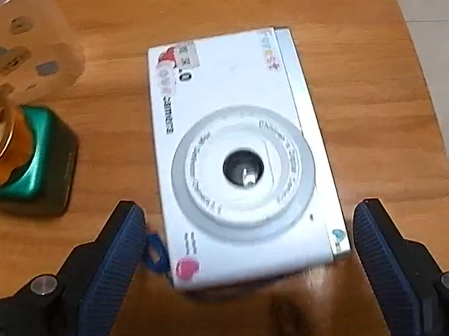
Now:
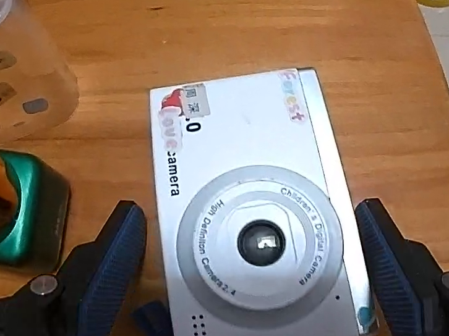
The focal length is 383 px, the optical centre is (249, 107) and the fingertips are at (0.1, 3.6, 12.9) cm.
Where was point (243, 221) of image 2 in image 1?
[227, 149]
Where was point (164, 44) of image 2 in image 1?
[161, 15]
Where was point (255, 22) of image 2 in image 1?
out of view
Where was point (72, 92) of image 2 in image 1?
[79, 59]
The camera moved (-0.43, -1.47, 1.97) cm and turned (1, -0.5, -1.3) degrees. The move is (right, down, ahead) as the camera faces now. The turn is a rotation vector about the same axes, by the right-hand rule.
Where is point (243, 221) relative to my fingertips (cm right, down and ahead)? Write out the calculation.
In image 1: (227, 149)
Lens distortion: small
Without the rotation = (227, 149) rotated by (-1, 0.5, 1.3) degrees = (229, 155)
Parallax in y = 155 - 221 = -66 px
Pixels from centre = 155 - 107 = 48 px
Depth = (focal length * move down - pixels from centre * move ahead) / parallax = (383 * (-1.47) - 48 * 1.97) / (-66) = (-563.01 - 94.56) / (-66) = -657.57 / (-66) = 10.0 cm
Right of the camera = (x - centre x) * depth / focal length = (243 - 249) * 10.0 / 383 = -0.2 cm
Down from the camera = (y - centre y) * depth / focal length = (221 - 107) * 10.0 / 383 = 3.0 cm
Offset = (right, down, depth) - fingertips = (-0.2, 3.0, 10.0) - (0.1, 3.6, 12.9) = (-0.3, -0.6, -2.9) cm
Would closing now pinch that exact spot? maybe
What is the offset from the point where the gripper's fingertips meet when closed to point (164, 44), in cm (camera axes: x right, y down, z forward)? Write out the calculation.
In image 1: (161, 15)
Lens distortion: too large to triangulate
Estimated depth ~ 15.3 cm
Right of the camera = (x - centre x) * depth / focal length = (164 - 249) * 15.3 / 383 = -3.4 cm
Down from the camera = (y - centre y) * depth / focal length = (44 - 107) * 15.3 / 383 = -2.5 cm
Offset = (right, down, depth) - fingertips = (-3.4, -2.5, 15.3) - (0.1, 3.6, 12.9) = (-3.5, -6.1, 2.4) cm
Would closing now pinch that exact spot? no
